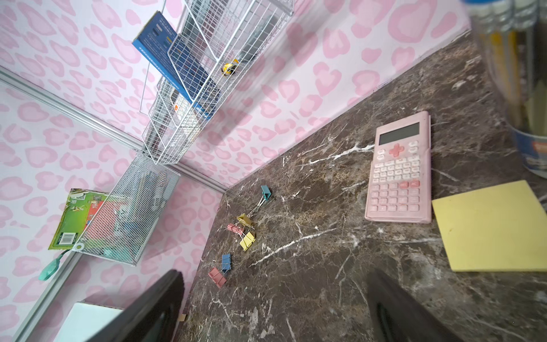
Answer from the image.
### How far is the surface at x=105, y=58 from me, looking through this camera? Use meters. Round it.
Roughly 0.55 m.

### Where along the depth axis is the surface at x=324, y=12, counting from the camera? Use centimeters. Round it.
Roughly 37 cm.

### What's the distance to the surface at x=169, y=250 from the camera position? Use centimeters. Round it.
Roughly 80 cm.

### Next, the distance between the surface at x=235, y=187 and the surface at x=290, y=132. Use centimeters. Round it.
Roughly 38 cm.

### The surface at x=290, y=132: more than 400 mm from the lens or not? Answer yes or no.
Yes.

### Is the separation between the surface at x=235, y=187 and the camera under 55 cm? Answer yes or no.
No.

